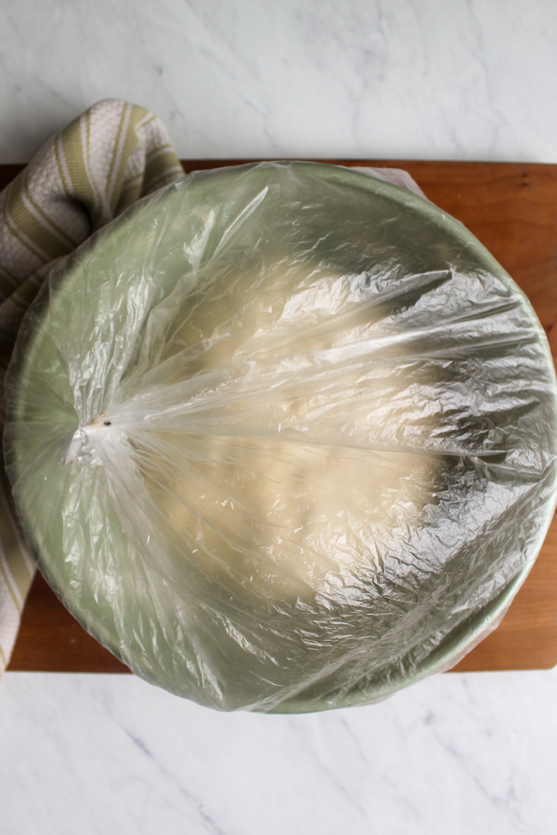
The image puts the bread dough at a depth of 382 mm.
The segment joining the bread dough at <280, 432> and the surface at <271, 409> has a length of 14 mm.
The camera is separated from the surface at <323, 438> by 384 mm.
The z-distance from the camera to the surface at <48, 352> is 407 mm.
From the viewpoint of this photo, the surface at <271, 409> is 386 mm away.
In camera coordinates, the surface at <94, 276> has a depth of 401 mm.
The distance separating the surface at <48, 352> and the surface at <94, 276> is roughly 50 mm.
